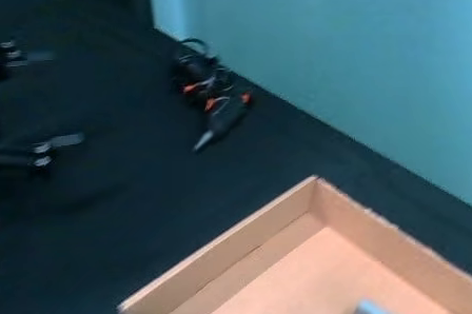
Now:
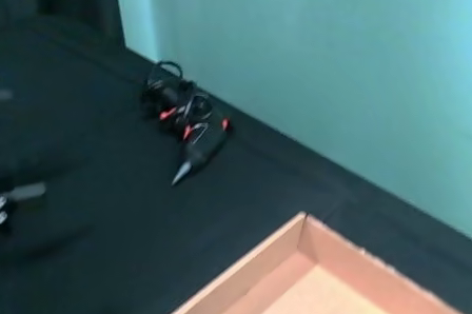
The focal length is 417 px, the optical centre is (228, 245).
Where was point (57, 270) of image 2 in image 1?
[89, 220]
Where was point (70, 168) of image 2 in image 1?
[101, 133]
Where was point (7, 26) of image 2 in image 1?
[45, 6]
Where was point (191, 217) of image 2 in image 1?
[211, 180]
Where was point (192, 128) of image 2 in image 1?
[214, 100]
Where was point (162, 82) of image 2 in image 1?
[188, 58]
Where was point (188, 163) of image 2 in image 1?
[209, 132]
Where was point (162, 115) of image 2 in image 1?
[187, 88]
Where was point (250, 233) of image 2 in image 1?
[265, 196]
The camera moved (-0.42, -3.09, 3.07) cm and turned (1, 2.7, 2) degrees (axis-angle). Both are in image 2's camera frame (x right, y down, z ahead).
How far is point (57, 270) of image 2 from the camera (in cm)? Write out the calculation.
In image 1: (89, 220)
Lens distortion: small
Corrected for the turn = (89, 220) rotated by (-1, -2.7, -2) degrees = (66, 232)
Parallax in y = 232 − 270 = -38 px
Pixels from centre = 232 − 245 = -13 px
Depth = (focal length × move down − pixels from centre × move ahead) / parallax = (417 × (-3.09) − (-13) × 3.07) / (-38) = (-1288.53 − (-39.91)) / (-38) = -1248.62 / (-38) = 32.9 cm
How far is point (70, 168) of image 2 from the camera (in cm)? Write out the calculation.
In image 1: (101, 133)
Lens distortion: small
Corrected for the turn = (101, 133) rotated by (-1, -2.7, -2) degrees = (76, 144)
Parallax in y = 144 − 168 = -24 px
Pixels from centre = 144 − 245 = -101 px
Depth = (focal length × move down − pixels from centre × move ahead) / parallax = (417 × (-3.09) − (-101) × 3.07) / (-24) = (-1288.53 − (-310.07)) / (-24) = -978.46 / (-24) = 40.8 cm
